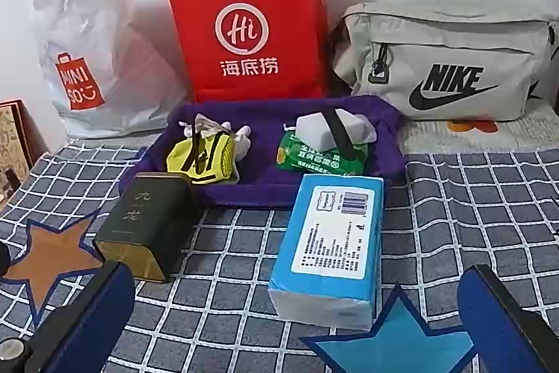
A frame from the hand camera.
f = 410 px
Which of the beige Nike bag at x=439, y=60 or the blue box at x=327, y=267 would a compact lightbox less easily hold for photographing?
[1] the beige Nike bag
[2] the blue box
1
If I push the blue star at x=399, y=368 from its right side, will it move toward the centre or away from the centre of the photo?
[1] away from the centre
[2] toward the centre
2
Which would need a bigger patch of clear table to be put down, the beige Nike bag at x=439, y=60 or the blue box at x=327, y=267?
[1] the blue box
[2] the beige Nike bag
2
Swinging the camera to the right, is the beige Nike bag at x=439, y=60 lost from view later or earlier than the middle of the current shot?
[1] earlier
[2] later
2
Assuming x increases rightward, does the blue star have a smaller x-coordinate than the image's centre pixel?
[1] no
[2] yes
1
